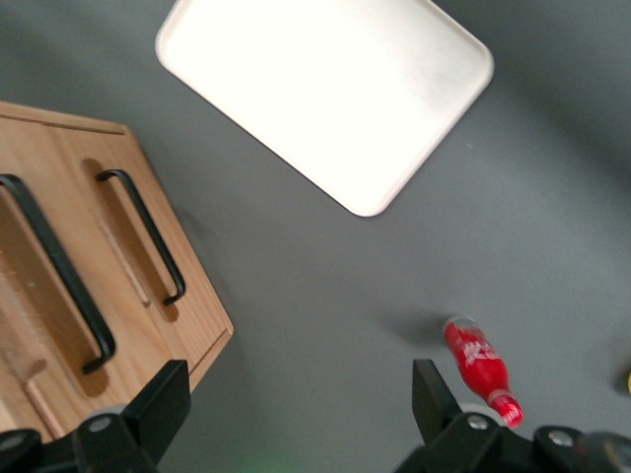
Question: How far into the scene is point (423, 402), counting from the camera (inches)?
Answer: Approximately 5 inches

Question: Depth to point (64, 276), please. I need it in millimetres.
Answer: Approximately 287 millimetres

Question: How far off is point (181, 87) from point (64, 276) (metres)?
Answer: Approximately 0.34 metres

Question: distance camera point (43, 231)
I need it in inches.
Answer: Approximately 11 inches

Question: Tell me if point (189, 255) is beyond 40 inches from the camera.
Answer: No

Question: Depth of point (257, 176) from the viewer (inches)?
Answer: Approximately 21 inches

